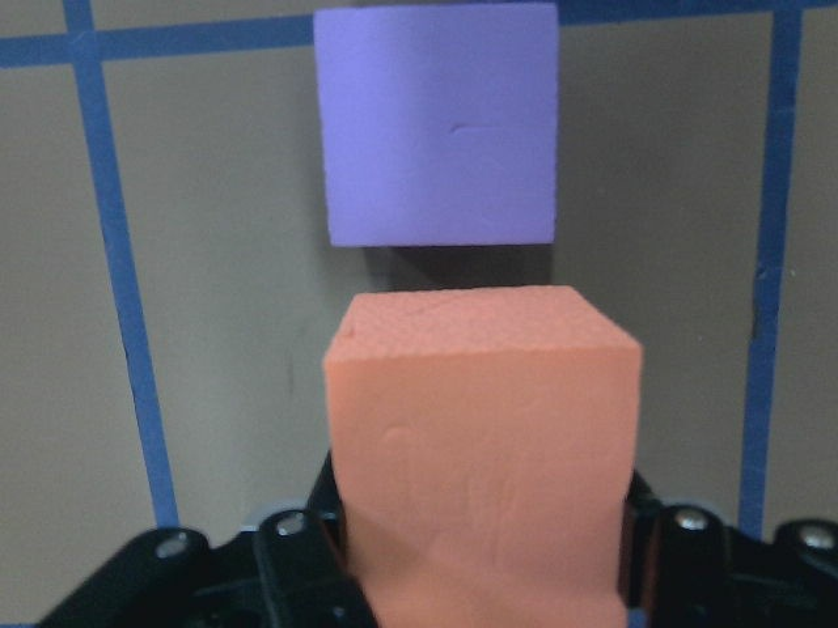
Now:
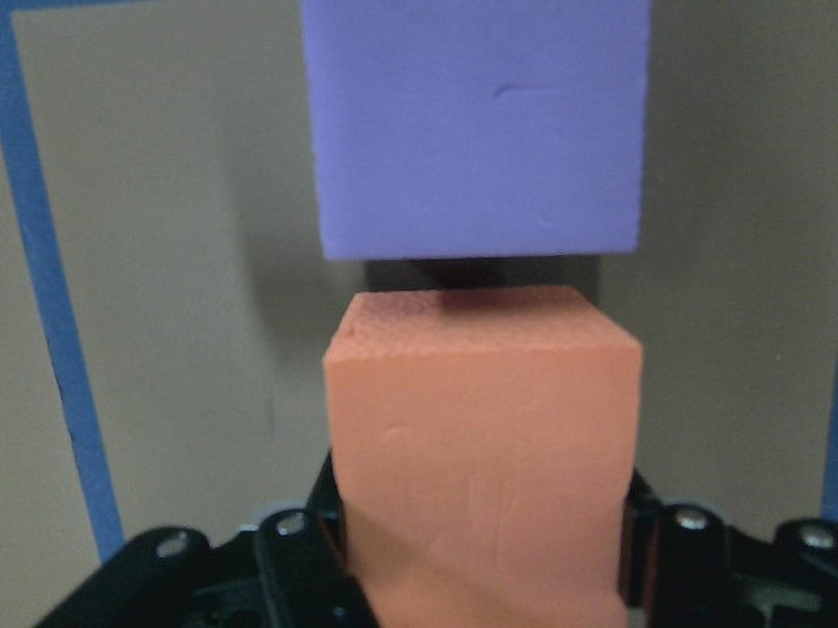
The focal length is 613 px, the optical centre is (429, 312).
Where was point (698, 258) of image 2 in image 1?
[633, 256]
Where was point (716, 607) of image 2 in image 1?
on the gripper
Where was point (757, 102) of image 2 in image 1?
[677, 133]
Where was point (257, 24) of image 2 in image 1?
[287, 72]
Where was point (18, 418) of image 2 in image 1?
[92, 376]
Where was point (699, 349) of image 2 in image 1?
[636, 330]
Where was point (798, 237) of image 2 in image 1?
[714, 240]
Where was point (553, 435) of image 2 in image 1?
moved
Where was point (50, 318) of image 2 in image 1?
[121, 297]
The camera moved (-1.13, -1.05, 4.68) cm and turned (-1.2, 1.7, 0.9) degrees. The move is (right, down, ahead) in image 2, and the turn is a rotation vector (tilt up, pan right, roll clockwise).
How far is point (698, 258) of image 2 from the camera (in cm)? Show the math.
Match in image 1: (633, 256)
Lens distortion: small
Corrected for the turn = (633, 256) rotated by (1.2, -1.7, -0.9) degrees = (612, 241)
Disparity in x = 612 - 698 = -86 px
Pixels from centre = 612 - 429 = 183 px
Depth = (focal length * move right - pixels from centre * move ahead) / disparity = (613 * (-1.13) - 183 * 4.68) / (-86) = (-692.69 - 856.44) / (-86) = -1549.13 / (-86) = 18.0 cm
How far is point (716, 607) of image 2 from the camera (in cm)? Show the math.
Match in image 1: it moves with the camera, so can't triangulate
Estimated depth ~ 9.8 cm
